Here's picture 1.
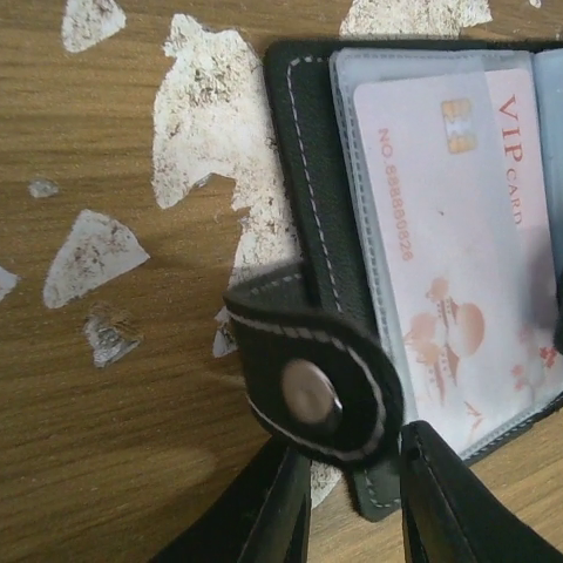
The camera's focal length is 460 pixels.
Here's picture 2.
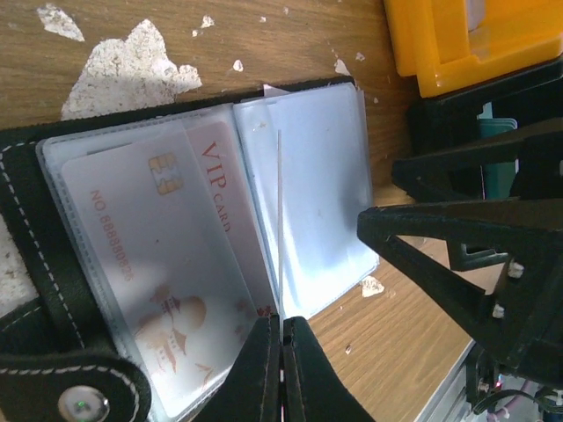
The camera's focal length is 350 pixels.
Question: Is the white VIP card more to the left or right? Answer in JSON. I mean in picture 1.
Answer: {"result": "right"}

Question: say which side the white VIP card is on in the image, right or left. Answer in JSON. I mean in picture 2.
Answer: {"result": "left"}

